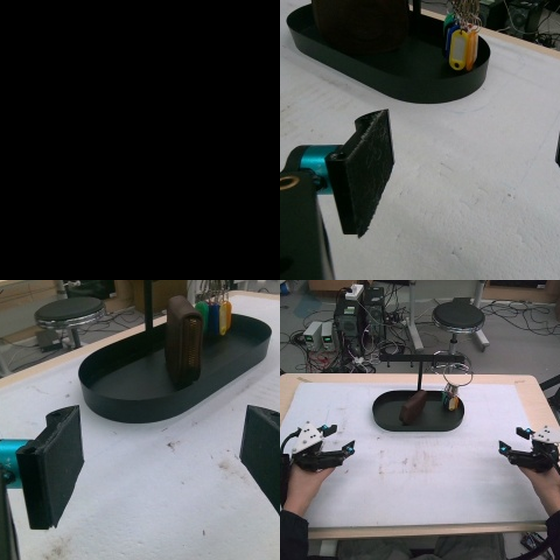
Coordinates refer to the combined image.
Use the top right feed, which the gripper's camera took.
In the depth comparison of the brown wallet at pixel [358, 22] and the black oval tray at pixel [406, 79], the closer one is the black oval tray.
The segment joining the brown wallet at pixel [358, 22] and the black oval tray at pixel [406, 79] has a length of 11.9 cm.
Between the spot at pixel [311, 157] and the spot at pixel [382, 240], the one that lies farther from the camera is the spot at pixel [382, 240].
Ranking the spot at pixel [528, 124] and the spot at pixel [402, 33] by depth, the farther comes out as the spot at pixel [402, 33].
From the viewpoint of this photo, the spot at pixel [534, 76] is 31.4 cm away.
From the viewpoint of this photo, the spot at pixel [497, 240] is 16.6 cm away.
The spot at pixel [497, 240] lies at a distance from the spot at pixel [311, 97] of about 23.5 cm.
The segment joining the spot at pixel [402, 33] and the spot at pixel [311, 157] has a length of 29.3 cm.
